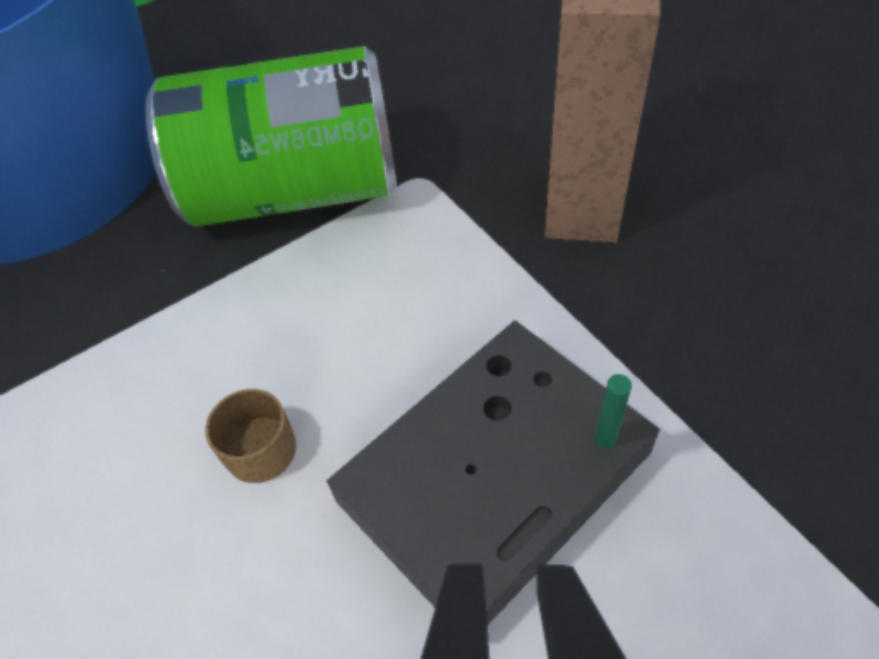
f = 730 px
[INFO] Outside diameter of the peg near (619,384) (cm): 0.8
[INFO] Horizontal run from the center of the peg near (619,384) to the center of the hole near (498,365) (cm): 5.2
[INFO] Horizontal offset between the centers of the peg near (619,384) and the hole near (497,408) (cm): 4.3
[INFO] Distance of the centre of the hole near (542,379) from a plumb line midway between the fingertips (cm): 12.1
